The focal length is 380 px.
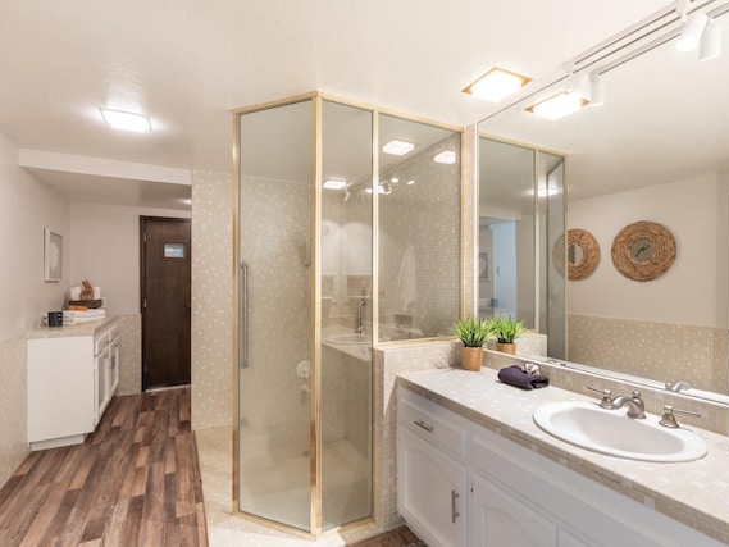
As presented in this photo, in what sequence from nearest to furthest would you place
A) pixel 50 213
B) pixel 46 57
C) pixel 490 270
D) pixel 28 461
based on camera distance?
pixel 46 57 → pixel 490 270 → pixel 28 461 → pixel 50 213

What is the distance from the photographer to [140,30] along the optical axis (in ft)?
4.92

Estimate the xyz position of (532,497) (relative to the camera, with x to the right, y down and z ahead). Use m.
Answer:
(0.56, 0.75, 1.26)

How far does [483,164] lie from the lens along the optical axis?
7.76 ft

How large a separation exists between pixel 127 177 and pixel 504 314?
10.5 ft

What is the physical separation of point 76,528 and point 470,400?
7.34 feet

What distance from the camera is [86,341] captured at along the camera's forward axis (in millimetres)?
3143

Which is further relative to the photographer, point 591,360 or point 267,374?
point 267,374

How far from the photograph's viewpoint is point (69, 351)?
3.08 metres

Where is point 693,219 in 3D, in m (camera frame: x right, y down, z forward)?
(1.20, -0.20, 1.36)

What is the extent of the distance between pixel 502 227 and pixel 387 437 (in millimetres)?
1382

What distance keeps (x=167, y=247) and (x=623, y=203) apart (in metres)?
4.65

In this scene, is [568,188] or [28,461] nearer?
[568,188]

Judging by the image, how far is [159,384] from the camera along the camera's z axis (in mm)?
4541

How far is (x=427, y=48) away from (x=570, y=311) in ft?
4.50

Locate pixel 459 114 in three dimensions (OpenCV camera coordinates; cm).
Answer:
(57, -95, 225)

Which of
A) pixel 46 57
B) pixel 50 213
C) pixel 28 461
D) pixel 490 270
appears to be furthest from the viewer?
pixel 50 213

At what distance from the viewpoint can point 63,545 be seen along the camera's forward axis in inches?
76.4

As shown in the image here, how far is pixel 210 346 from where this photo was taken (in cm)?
346

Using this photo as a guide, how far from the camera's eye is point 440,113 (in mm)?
2232

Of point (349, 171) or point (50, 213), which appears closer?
point (349, 171)

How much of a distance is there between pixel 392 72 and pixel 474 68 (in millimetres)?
380

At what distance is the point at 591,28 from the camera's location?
146cm
